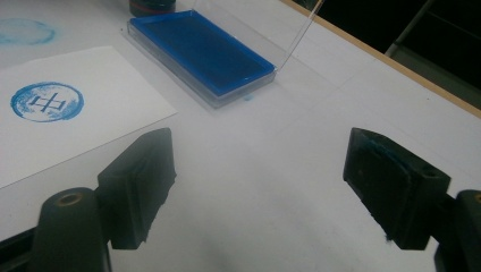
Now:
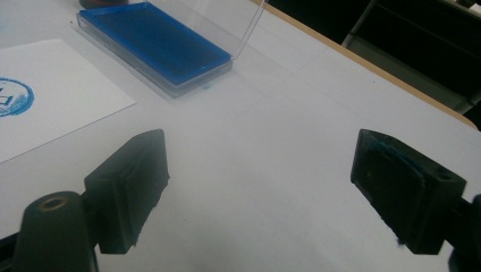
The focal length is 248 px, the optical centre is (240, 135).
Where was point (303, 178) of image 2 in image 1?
[349, 205]
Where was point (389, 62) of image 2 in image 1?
[439, 75]
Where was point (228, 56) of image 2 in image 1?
[272, 67]
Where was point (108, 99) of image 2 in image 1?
[151, 107]
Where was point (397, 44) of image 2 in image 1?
[450, 56]
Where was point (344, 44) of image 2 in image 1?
[388, 54]
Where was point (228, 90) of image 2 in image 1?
[270, 102]
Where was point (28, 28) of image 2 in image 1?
[84, 36]
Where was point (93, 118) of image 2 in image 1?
[136, 126]
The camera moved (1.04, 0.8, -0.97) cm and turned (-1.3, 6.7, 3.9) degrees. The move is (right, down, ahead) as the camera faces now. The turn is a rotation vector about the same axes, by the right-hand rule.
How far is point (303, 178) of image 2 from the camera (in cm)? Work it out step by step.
Same point in image 1: (349, 205)
Lens distortion: small
Corrected for the turn = (349, 205) rotated by (1.3, -6.7, -3.9) degrees = (319, 190)
Disparity in x = 319 - 303 = 16 px
Pixels from centre = 319 - 240 = 79 px
Depth = (focal length * move right - pixels from centre * move ahead) / disparity = (248 * 1.04 - 79 * (-0.97)) / 16 = (257.92 - (-76.63)) / 16 = 334.55 / 16 = 20.9 cm
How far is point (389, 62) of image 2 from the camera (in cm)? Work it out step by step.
Same point in image 1: (439, 75)
Lens distortion: small
Corrected for the turn = (439, 75) rotated by (1.3, -6.7, -3.9) degrees = (392, 63)
Disparity in x = 392 - 389 = 3 px, too small to triangulate
Depth: about 147.5 cm
